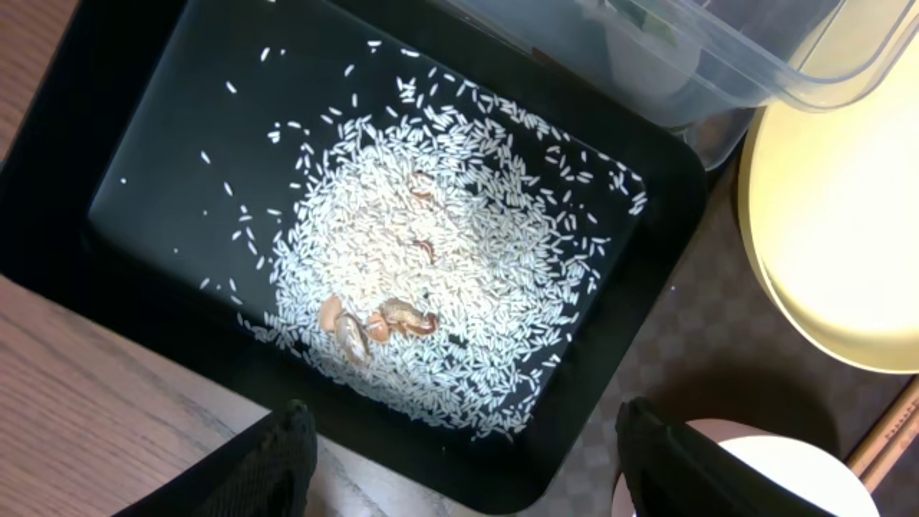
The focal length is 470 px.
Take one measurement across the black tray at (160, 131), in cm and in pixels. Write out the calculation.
True size ≈ 26.9 cm
Edge pixels: (56, 58), (627, 344)
Apparent size = √((627 − 56)² + (344 − 58)²) = 639 px
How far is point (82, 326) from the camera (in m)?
0.240
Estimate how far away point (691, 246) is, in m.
0.241
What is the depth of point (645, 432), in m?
0.078
